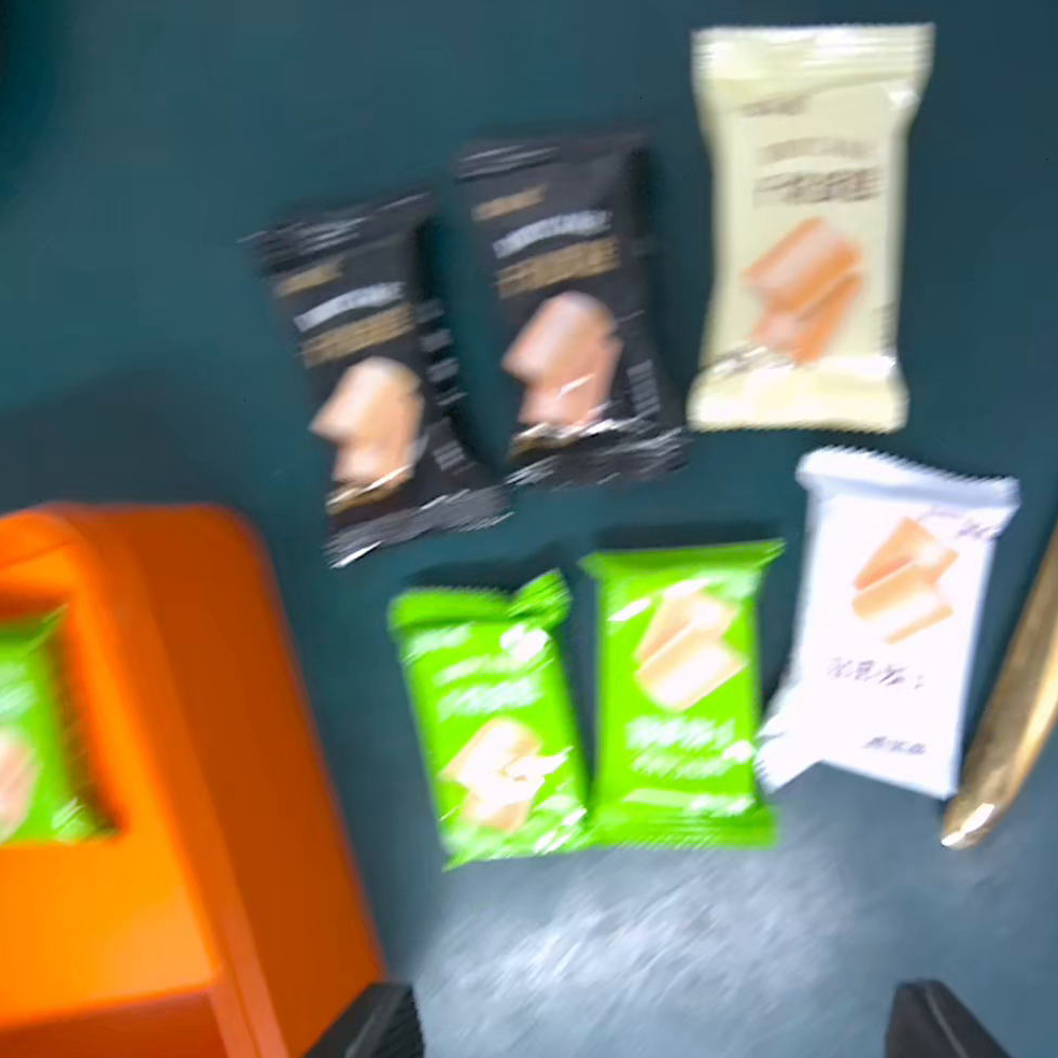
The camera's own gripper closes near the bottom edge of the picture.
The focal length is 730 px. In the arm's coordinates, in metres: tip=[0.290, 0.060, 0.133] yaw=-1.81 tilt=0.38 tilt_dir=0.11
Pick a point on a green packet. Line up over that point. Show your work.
Green packet: pixel (674, 794)
Where the gripper would land: (698, 769)
Offset right in the image: about -0.008 m
Offset up in the image: about -0.007 m
Image right, in the arm's axes = (cos(yaw), sin(yaw)) = (cos(-1.81), sin(-1.81)) = (-0.237, -0.972)
Image up, in the arm's axes = (-sin(yaw), cos(yaw)) = (0.972, -0.237)
Move = offset right * image right + offset up * image up = -0.008 * (-0.237, -0.972) + (-0.007) * (0.972, -0.237) = (-0.005, 0.009) m
New position = tip + move = (0.290, 0.060) + (-0.005, 0.009) = (0.285, 0.069) m
Length of the move = sqrt((-0.005)^2 + 0.009^2) = 0.010 m
Lined up before the move (within 0.02 m)? 0.010 < 0.02, so yes
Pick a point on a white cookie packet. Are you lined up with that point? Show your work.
White cookie packet: pixel (904, 525)
Where the gripper would land: (698, 769)
Offset right in the image: about 0.054 m
Offset up in the image: about 0.066 m
Image right, in the arm's axes = (cos(yaw), sin(yaw)) = (cos(-1.81), sin(-1.81)) = (-0.237, -0.972)
Image up, in the arm's axes = (-sin(yaw), cos(yaw)) = (0.972, -0.237)
Move = offset right * image right + offset up * image up = 0.054 * (-0.237, -0.972) + 0.066 * (0.972, -0.237) = (0.051, -0.068) m
New position = tip + move = (0.290, 0.060) + (0.051, -0.068) = (0.341, -0.008) m
Length of the move = sqrt(0.051^2 + (-0.068)^2) = 0.085 m
Lined up (within 0.02 m)? 0.085 >= 0.02, so no
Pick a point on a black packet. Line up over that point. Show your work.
Black packet: pixel (552, 189)
Where the gripper would land: (698, 769)
Offset right in the image: about -0.041 m
Offset up in the image: about 0.146 m
Image right, in the arm's axes = (cos(yaw), sin(yaw)) = (cos(-1.81), sin(-1.81)) = (-0.237, -0.972)
Image up, in the arm's axes = (-sin(yaw), cos(yaw)) = (0.972, -0.237)
Move = offset right * image right + offset up * image up = -0.041 * (-0.237, -0.972) + 0.146 * (0.972, -0.237) = (0.152, 0.005) m
New position = tip + move = (0.290, 0.060) + (0.152, 0.005) = (0.442, 0.065) m
Length of the move = sqrt(0.152^2 + 0.005^2) = 0.152 m
Lined up before the move (within 0.02 m)? 0.152 >= 0.02, so no
